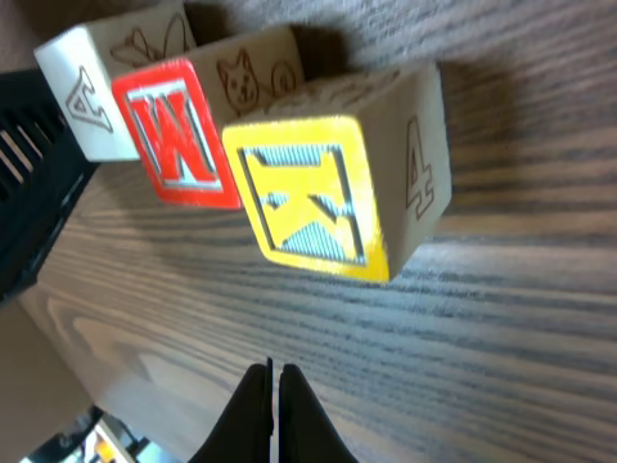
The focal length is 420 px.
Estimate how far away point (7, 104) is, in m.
0.12
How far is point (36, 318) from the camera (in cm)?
51.2
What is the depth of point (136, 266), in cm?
21.7
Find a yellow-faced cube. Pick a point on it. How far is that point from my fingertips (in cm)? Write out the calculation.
Where the fingertips would meet: at (274, 383), depth ~ 9.5 cm
Yellow-faced cube: at (339, 161), depth ~ 6.2 cm
Forward = object depth - fingertip depth = 6.2 - 9.5 = -3.3 cm
Right of the fingertips ~ 1.0 cm
Down from the fingertips ~ -4.5 cm
Total distance = sqrt(forward**2 + right**2 + down**2) = sqrt((-3.3)**2 + 1.0**2 + (-4.5)**2) = 5.7 cm
